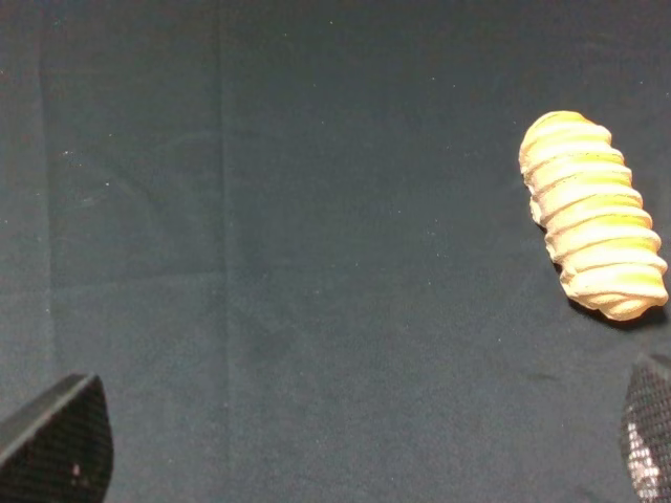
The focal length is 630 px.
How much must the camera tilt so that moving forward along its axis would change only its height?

31°

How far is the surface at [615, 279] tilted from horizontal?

17°

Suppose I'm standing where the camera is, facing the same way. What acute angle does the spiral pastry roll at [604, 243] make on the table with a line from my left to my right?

82°

